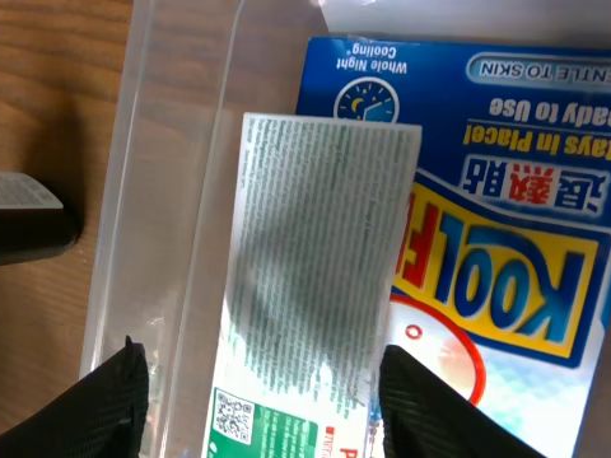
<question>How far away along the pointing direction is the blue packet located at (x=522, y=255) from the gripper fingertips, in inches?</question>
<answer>1.3in</answer>
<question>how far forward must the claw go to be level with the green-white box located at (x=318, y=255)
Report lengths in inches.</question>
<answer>1.0in</answer>
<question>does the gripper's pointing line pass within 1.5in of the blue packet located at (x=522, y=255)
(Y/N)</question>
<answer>N</answer>
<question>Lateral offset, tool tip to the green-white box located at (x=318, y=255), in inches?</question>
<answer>Right 0.6in</answer>
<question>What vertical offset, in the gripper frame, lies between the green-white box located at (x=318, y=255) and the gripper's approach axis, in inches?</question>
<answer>Up 0.7in</answer>
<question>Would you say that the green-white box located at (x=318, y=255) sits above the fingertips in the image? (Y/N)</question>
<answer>Y</answer>
